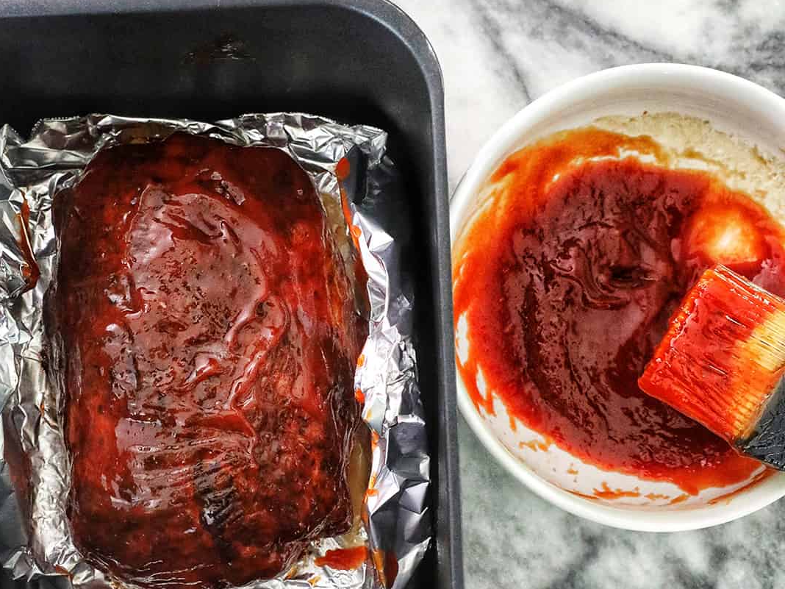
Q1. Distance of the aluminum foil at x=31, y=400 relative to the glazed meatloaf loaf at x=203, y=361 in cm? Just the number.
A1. 10.0

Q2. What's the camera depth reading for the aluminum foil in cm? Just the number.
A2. 64.5

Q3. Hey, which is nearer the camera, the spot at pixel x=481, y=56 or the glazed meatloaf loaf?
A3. glazed meatloaf loaf

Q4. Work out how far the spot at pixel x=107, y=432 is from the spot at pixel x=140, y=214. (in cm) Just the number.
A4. 9.1

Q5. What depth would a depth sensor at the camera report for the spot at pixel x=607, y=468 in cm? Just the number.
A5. 65.9

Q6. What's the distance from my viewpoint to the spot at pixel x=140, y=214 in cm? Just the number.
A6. 59.7

